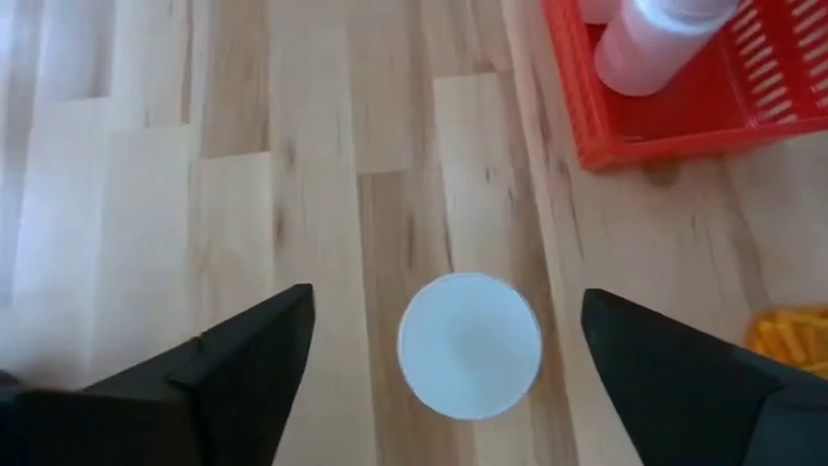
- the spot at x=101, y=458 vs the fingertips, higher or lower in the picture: lower
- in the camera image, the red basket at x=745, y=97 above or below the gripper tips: above
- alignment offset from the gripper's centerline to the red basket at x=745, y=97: 0.15 m right and 0.05 m up
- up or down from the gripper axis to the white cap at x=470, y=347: down
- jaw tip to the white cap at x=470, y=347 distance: 0.03 m
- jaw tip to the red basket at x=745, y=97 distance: 0.20 m
